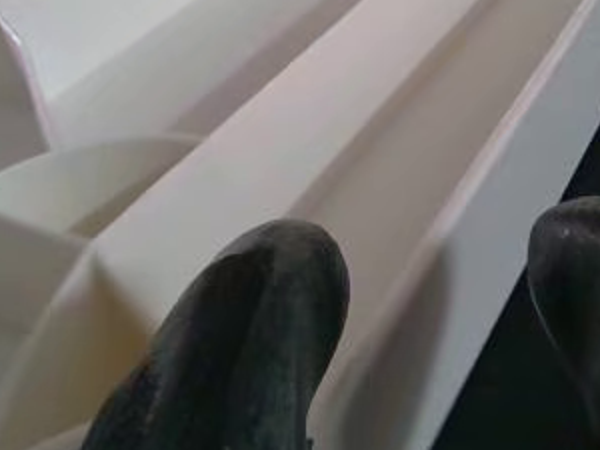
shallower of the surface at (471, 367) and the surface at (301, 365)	The surface at (301, 365)
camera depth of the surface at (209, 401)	66 mm
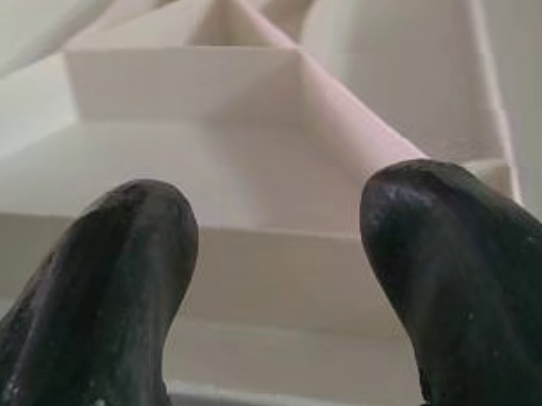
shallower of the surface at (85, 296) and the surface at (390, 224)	The surface at (85, 296)
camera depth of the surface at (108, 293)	69 mm
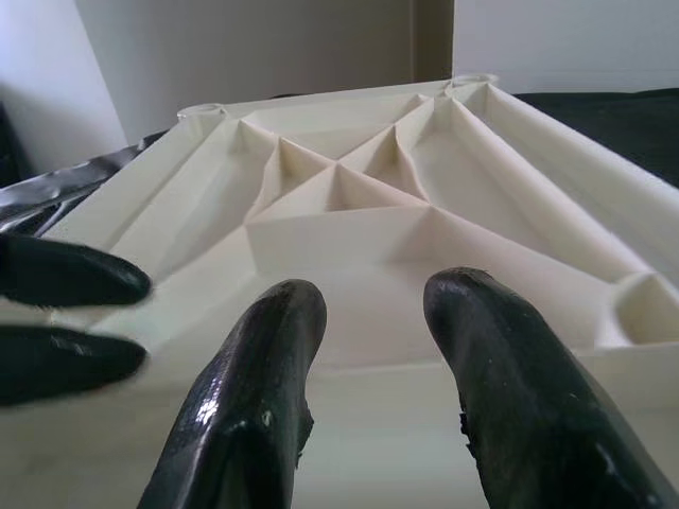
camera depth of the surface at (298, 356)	72 mm
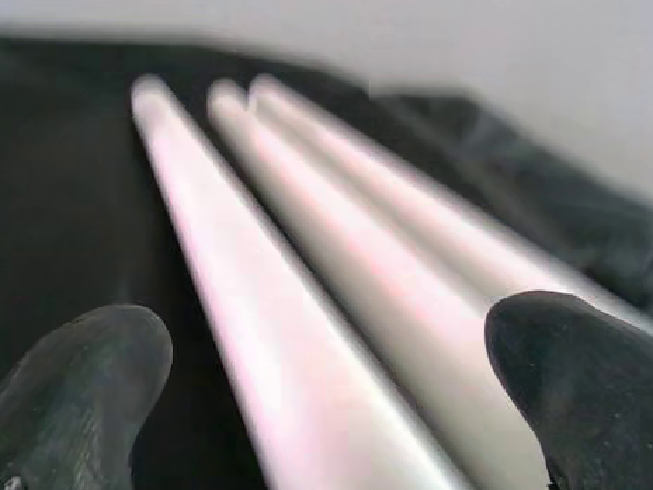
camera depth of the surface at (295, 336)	163 mm
